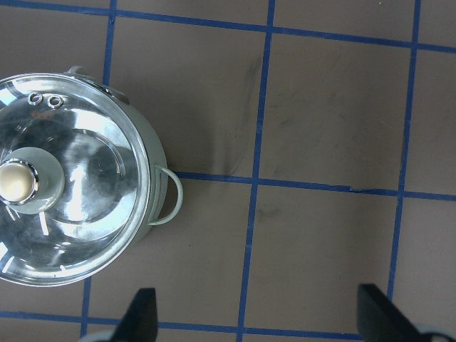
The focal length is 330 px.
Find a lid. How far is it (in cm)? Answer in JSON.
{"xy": [75, 174], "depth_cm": 39.5}
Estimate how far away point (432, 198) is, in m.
0.535
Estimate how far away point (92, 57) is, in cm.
50.2
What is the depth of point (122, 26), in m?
0.503
